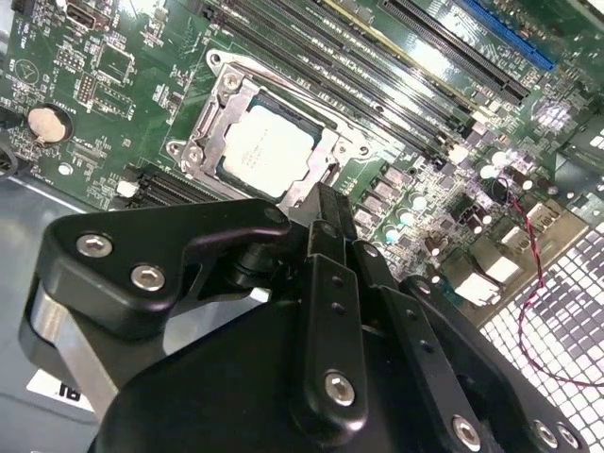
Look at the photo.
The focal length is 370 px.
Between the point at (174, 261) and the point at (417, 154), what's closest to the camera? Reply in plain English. The point at (174, 261), by the look of it.
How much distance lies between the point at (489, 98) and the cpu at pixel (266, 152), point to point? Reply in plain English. It comes to 12.6 centimeters.
